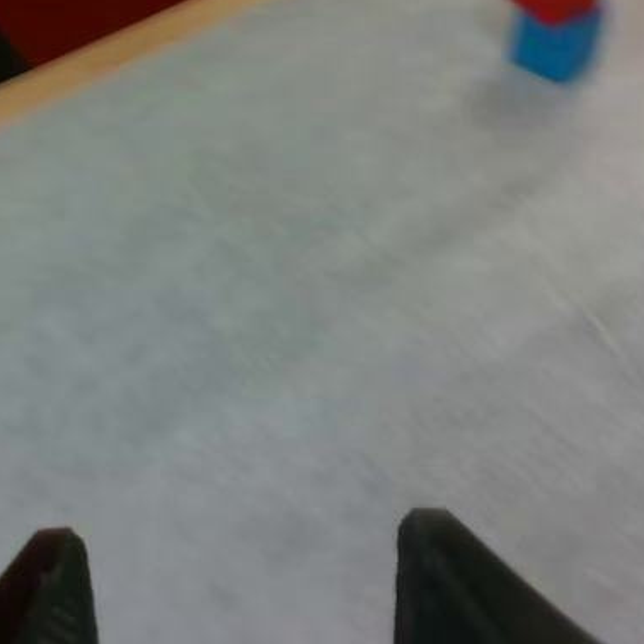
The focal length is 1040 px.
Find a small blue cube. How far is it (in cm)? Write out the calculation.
Position in the image: (554, 50)
Edges: (511, 48), (594, 43)
Size in pixels = √((594 − 511)² + (48 − 43)²) = 83 px
Physical size ≈ 4.7 cm
Depth = focal length × physical size / size in pixels = 1040 × 4.7 / 83 = 58.9 cm
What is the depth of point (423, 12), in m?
0.685
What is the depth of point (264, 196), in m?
0.584
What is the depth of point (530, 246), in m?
0.546
